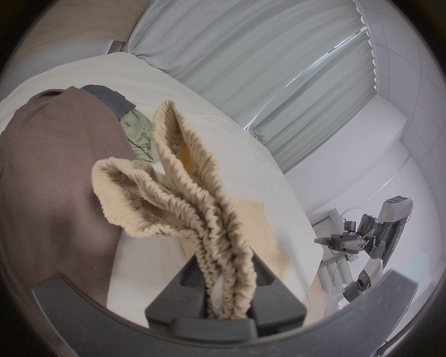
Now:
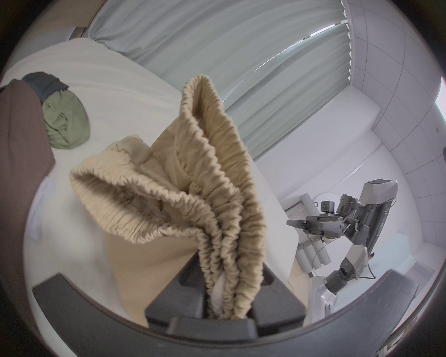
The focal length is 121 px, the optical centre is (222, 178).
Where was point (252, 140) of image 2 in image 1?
[284, 153]
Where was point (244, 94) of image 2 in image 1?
[275, 109]
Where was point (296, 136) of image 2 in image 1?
[326, 149]
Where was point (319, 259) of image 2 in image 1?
[341, 277]
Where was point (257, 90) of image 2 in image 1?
[288, 105]
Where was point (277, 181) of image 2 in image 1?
[306, 195]
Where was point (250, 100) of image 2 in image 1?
[282, 115]
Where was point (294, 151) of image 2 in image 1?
[324, 164]
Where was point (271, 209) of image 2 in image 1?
[300, 222]
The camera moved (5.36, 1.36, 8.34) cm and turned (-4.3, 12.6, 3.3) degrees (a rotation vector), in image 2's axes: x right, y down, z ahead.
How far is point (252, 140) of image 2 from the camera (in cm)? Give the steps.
Match in image 1: (284, 153)
Lens distortion: small
Corrected for the turn = (284, 153) rotated by (4.3, -12.6, -3.3) degrees = (253, 143)
Shift in y = 143 - 140 = 3 px, too small to triangulate
Depth: about 184.0 cm
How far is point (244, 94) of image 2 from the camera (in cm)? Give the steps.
Match in image 1: (275, 109)
Lens distortion: too large to triangulate
Depth: about 116.6 cm
